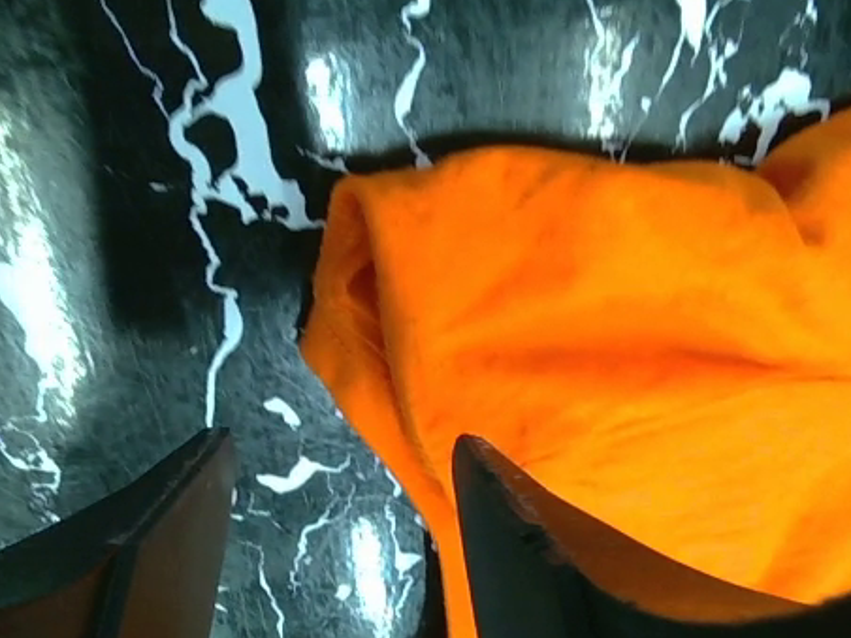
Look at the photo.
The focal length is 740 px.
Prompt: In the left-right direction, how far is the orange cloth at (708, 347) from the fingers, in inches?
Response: Right by 3.6 in

